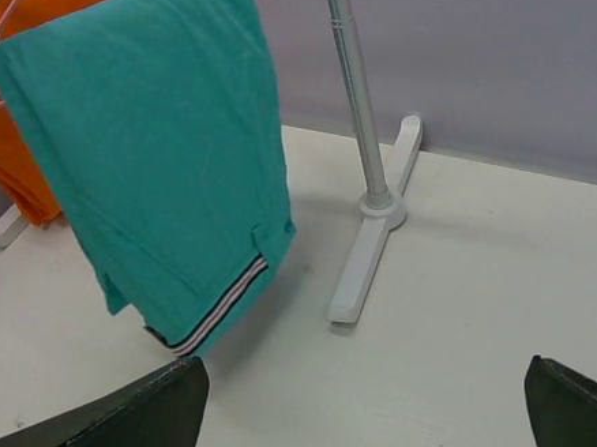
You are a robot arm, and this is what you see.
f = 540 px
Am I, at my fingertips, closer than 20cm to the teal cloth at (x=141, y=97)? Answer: No
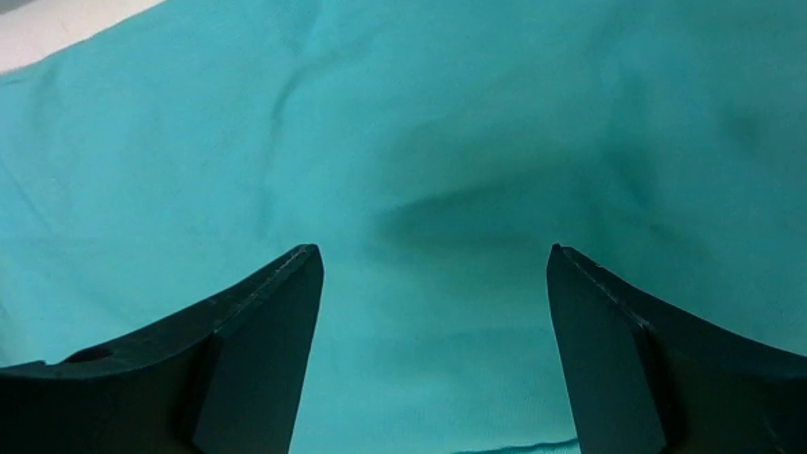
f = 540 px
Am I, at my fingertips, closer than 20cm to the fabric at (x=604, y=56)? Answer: Yes
